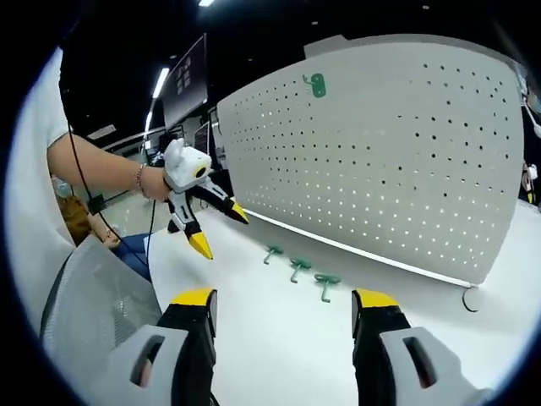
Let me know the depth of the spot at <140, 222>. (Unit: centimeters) 265.8 cm
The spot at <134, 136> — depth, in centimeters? 411.0 cm
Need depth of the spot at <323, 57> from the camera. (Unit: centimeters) 21.3 cm
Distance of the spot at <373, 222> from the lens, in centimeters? 28.3 cm
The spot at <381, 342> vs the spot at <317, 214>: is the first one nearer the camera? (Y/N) Y
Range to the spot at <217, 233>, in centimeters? 48.0 cm
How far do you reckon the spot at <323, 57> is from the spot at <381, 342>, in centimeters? 34.7 cm
